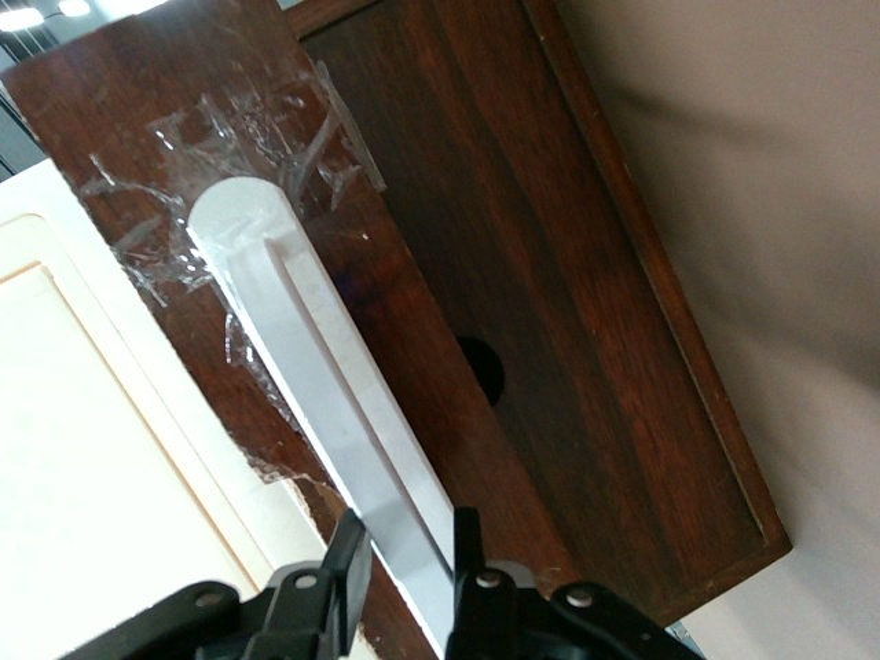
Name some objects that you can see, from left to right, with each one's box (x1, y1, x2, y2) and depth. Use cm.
white cabinet door: [0, 162, 323, 659], 25.5 cm
dark brown wooden cabinet: [4, 0, 789, 623], 25.8 cm
clear plastic tape: [78, 63, 385, 433], 16.1 cm

